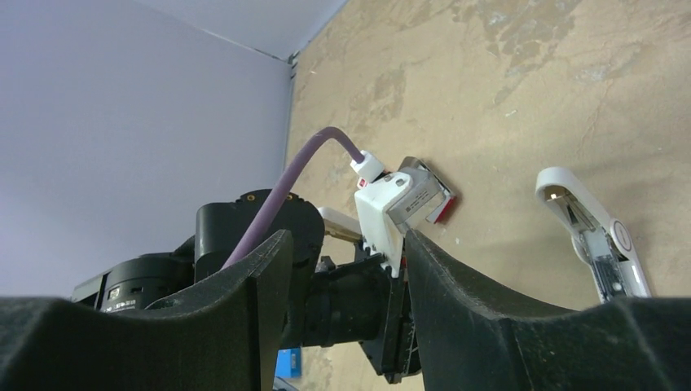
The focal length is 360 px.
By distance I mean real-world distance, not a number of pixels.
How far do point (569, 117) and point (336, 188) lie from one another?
0.363 meters

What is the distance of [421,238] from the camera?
0.130 metres

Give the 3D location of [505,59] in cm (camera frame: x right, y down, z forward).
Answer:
(15.2, -14.1, 34.8)

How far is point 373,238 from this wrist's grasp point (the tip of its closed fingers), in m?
0.110

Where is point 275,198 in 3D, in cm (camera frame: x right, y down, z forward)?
(-3.9, -0.2, 18.1)

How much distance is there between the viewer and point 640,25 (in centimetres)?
25.4

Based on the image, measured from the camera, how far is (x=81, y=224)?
646 mm

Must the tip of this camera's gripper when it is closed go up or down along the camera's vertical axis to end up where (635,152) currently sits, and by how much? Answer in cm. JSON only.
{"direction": "up", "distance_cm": 4.9}

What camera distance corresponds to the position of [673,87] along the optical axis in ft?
0.762

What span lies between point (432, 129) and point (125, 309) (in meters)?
0.347

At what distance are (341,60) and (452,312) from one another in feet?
2.102

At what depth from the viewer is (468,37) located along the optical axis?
1.298ft

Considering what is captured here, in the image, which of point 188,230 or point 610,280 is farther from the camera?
point 188,230

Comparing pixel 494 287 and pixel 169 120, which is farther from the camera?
pixel 169 120

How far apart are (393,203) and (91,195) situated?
0.675 m

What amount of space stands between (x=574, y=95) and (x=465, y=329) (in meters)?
0.290

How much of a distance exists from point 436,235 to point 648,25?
243mm

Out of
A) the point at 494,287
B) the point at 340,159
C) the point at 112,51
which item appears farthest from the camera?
the point at 112,51

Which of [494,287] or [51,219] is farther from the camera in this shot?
[51,219]

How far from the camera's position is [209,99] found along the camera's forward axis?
81.4 cm

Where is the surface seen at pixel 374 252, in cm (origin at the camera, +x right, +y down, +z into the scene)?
(1.7, 3.9, 26.6)

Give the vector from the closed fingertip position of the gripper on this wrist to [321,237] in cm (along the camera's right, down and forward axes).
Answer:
(-1.5, 0.4, 4.2)

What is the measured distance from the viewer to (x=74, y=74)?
676mm

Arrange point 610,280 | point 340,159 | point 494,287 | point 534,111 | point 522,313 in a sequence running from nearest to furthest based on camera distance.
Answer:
1. point 522,313
2. point 494,287
3. point 610,280
4. point 534,111
5. point 340,159

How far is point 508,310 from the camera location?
0.067 metres

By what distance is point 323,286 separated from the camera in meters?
0.249

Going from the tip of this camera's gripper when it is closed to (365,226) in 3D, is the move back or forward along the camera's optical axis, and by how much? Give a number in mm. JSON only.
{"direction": "forward", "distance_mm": 112}
